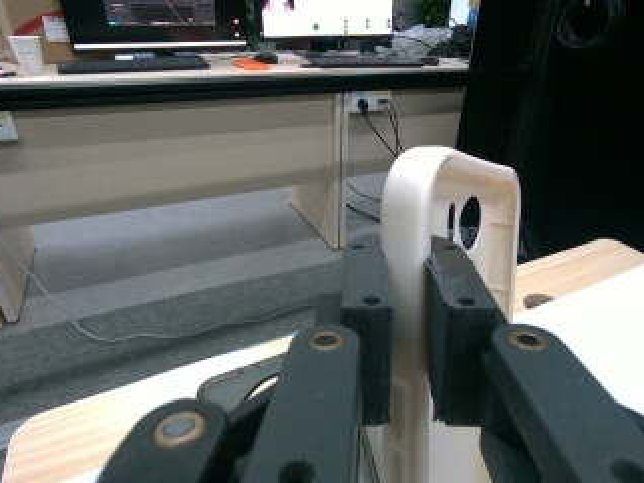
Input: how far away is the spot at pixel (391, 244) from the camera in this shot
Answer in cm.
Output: roughly 10.0 cm
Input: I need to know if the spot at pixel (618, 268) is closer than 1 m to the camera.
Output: yes
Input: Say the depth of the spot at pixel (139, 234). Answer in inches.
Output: roughly 81.5 in
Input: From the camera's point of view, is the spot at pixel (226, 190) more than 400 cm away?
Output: no
